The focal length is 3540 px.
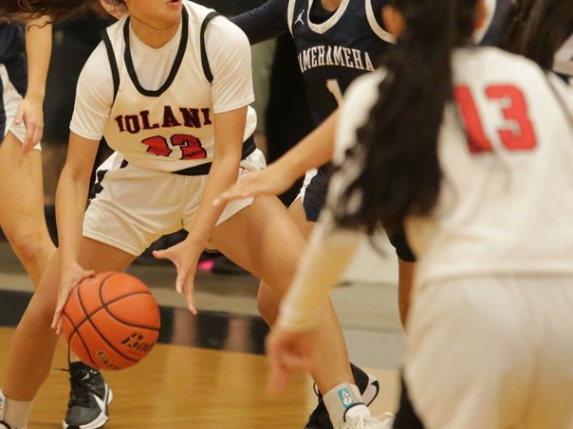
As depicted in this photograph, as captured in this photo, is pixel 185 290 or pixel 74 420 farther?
pixel 74 420

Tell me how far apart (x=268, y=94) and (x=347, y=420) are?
9259mm

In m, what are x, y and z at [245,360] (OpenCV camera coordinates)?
(-0.16, 0.56, 13.64)

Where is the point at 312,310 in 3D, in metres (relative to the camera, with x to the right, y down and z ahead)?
(0.04, 0.16, 5.92)

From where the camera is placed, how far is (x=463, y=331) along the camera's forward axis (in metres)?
5.59

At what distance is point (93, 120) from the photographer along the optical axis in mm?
9427

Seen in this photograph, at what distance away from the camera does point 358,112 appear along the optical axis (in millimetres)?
5879

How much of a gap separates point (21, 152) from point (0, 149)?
0.16 m

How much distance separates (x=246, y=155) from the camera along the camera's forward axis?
10174mm

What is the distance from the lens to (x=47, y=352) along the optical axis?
959 cm

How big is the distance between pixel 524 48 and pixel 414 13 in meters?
1.79

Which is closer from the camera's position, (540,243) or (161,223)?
(540,243)

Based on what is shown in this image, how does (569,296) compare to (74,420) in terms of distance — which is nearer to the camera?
(569,296)

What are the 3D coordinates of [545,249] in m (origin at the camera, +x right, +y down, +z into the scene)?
(0.41, 0.06, 5.68)

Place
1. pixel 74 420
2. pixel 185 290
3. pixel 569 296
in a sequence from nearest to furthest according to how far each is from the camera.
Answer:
pixel 569 296 → pixel 185 290 → pixel 74 420

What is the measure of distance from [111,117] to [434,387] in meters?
3.99

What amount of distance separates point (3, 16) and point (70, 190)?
1.26m

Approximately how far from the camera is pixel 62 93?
19.7 m

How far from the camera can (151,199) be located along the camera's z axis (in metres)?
9.85

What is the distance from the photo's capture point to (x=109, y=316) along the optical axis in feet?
29.7

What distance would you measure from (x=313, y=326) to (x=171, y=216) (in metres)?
3.94

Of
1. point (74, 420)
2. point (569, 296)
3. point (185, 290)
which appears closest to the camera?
point (569, 296)

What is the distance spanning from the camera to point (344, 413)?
9.07 m
